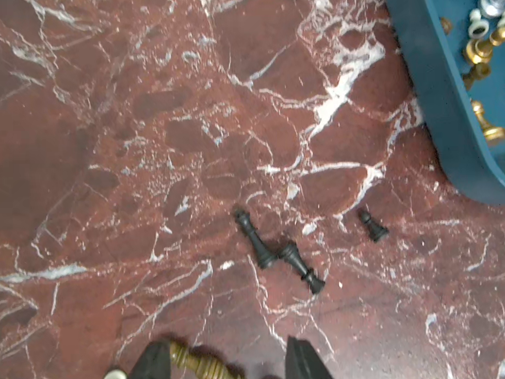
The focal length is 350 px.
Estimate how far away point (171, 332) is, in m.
0.266
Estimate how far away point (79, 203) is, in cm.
28.5
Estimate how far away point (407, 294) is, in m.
0.280
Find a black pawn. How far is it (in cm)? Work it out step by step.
Pixel: (291, 255)
Edges: (283, 247), (322, 288)
Size in the image = sqrt((322 - 283)**2 + (288 - 247)**2) = 57 px
True size ~ 4.2 cm
Depth = focal length * true size / size in the image = 350 * 4.2 / 57 = 25.8 cm
